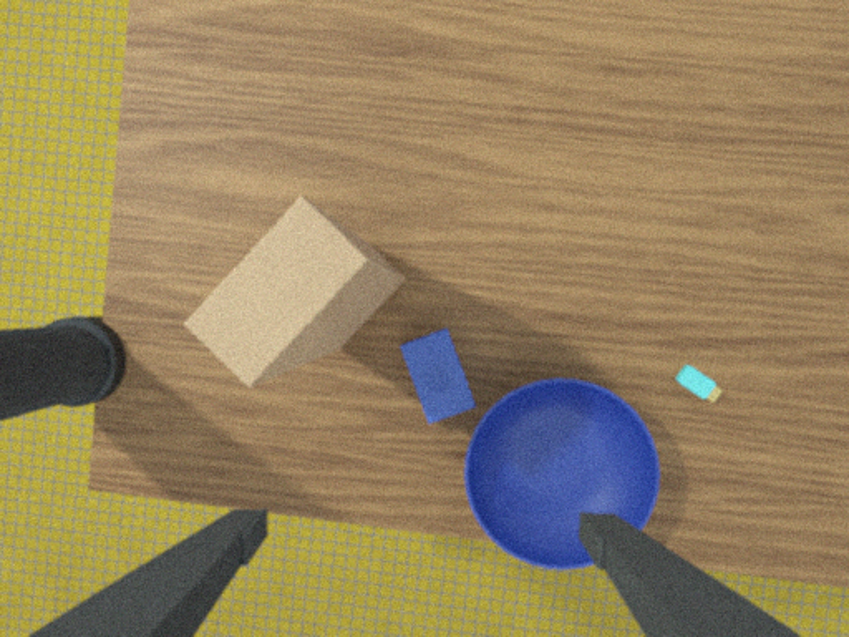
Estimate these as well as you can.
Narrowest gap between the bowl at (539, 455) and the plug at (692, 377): 2.7 inches
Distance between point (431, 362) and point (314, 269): 9.0 inches
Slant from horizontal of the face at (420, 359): 1°
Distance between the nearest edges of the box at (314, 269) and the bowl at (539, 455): 5.5 inches
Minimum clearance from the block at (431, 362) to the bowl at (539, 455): 0.6 inches
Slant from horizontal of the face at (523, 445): 1°
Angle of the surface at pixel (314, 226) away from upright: 89°
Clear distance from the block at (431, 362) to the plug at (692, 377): 7.7 inches
